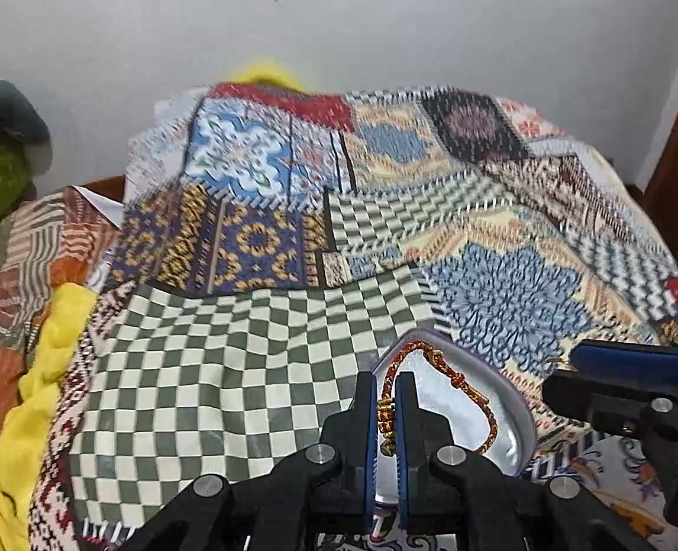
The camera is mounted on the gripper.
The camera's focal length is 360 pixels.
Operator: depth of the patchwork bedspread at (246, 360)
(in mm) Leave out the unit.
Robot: 230
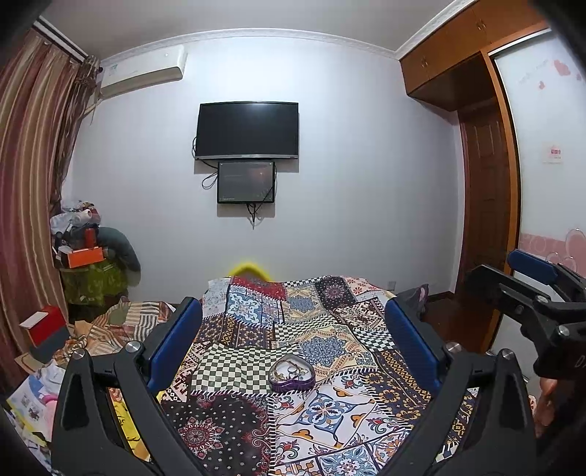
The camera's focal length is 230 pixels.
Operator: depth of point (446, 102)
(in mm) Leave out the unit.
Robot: 1565
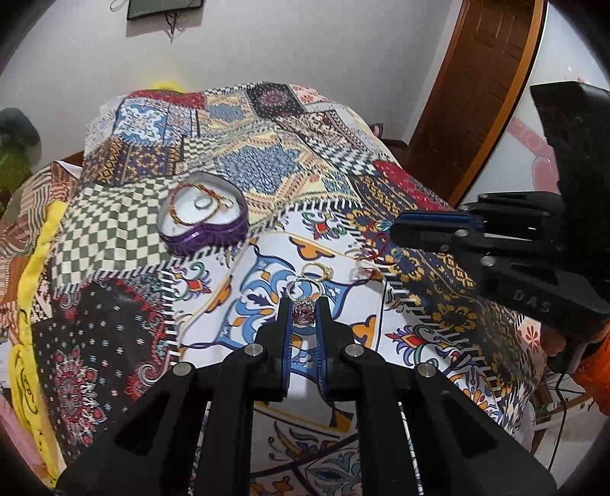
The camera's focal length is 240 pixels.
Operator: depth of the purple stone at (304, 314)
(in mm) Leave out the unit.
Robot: 161
